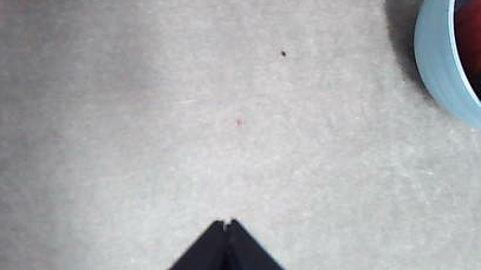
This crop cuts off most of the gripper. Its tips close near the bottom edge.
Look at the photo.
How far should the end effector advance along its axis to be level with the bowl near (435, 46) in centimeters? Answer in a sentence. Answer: That'd be 18.1 cm.
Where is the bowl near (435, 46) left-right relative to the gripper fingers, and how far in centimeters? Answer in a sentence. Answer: That's 11.2 cm to the right.
